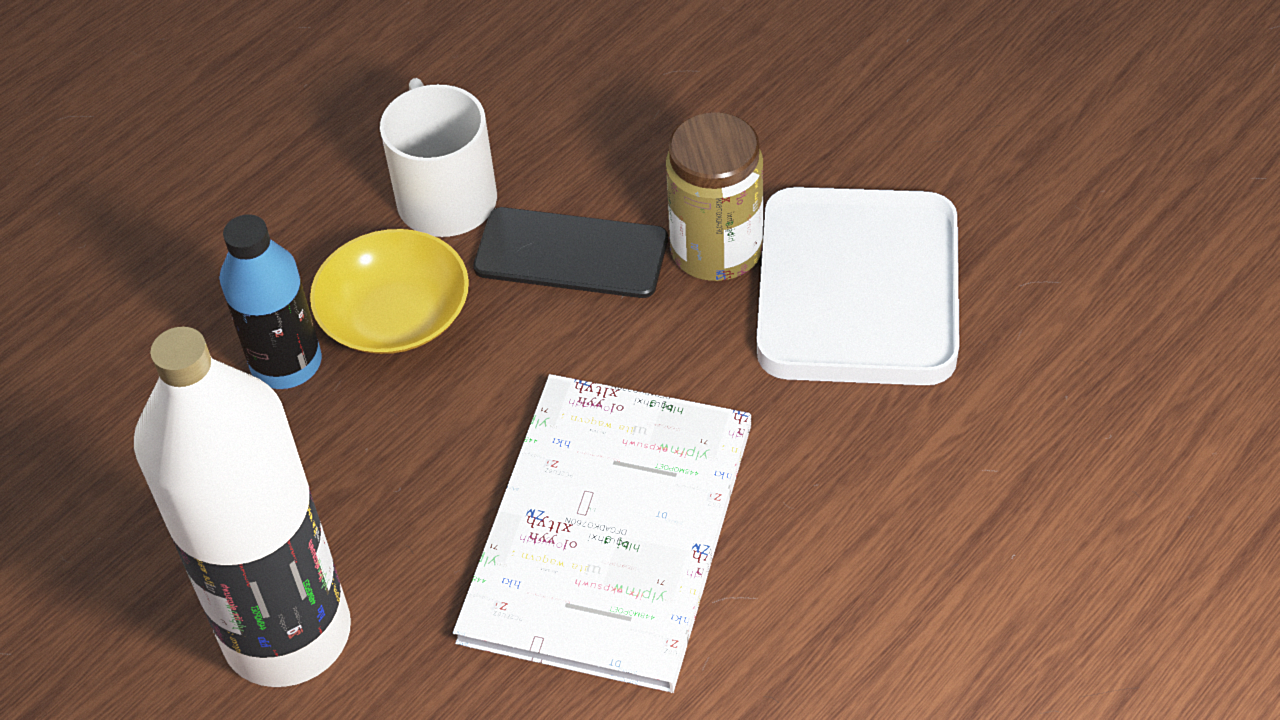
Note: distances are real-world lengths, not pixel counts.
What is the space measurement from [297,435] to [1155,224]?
2.192 feet

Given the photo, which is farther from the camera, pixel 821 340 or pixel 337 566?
pixel 821 340

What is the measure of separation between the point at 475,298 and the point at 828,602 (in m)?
0.371

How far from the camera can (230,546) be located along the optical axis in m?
1.156

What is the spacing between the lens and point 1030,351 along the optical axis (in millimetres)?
1434

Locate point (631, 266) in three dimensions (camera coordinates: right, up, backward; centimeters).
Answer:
(-0.6, 7.1, -149.0)

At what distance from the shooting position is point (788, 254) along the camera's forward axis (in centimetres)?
149.6

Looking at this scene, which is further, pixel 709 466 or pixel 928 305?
pixel 928 305

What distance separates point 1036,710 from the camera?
126.0 centimetres

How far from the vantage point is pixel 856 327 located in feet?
4.760

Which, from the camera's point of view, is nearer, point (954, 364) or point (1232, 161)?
point (954, 364)

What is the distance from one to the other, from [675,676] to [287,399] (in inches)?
14.61

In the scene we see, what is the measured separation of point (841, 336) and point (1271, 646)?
373mm

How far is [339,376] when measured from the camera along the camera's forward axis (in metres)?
1.449

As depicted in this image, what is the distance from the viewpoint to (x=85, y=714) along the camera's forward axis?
1.289 metres

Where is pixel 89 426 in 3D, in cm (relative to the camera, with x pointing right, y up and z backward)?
(-40.3, -4.9, -143.2)

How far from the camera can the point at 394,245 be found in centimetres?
149.9

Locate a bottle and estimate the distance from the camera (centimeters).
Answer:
(268,305), 136.9 centimeters
